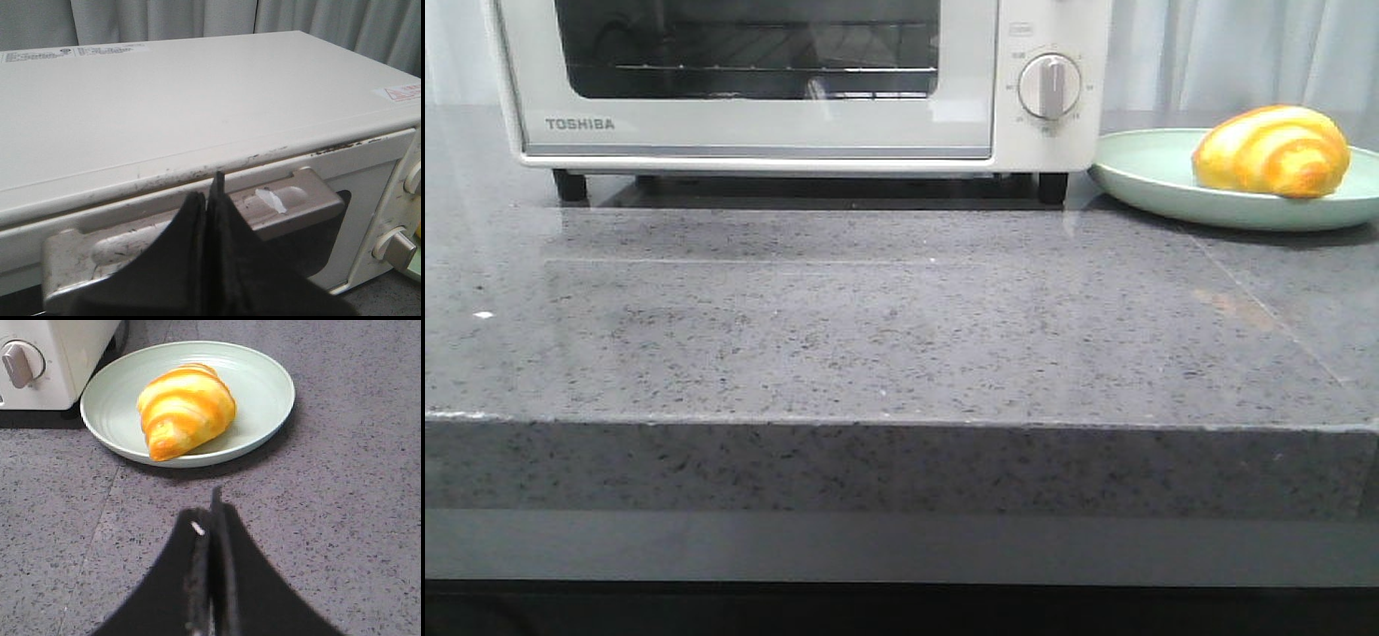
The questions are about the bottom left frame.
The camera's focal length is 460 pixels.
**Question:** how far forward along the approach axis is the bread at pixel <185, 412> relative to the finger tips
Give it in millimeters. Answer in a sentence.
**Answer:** The approach-axis offset between the TCP and the bread at pixel <185, 412> is 230 millimeters.

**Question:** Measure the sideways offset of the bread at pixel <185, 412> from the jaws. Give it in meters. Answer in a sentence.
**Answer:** The left-right offset of the bread at pixel <185, 412> with respect to the end effector is 0.016 meters to the left.

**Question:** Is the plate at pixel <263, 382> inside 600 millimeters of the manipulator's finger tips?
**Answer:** yep

